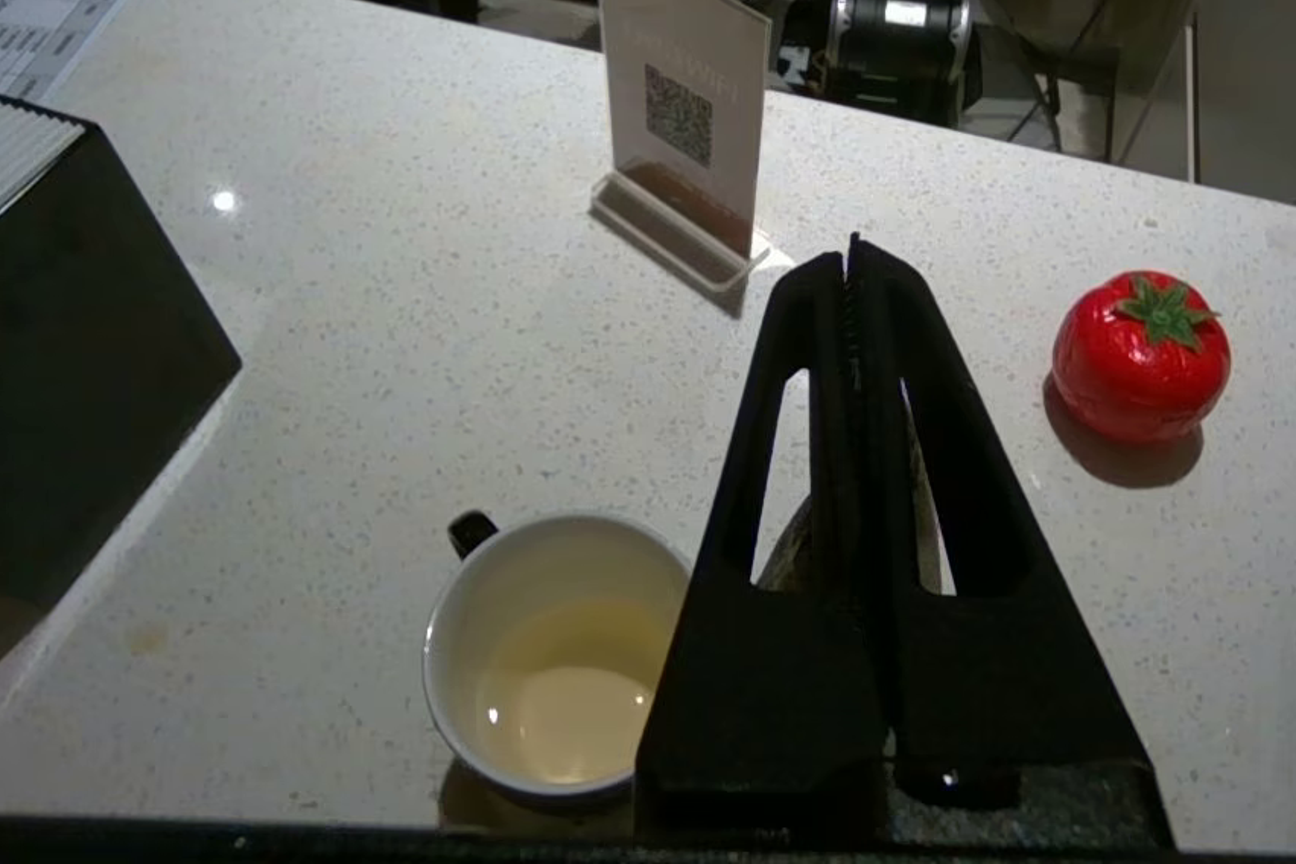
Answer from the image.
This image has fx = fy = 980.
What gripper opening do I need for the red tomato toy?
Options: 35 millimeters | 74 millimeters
74 millimeters
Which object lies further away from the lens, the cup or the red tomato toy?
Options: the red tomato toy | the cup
the red tomato toy
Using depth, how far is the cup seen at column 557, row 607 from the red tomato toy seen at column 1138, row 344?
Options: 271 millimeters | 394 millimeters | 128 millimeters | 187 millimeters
271 millimeters
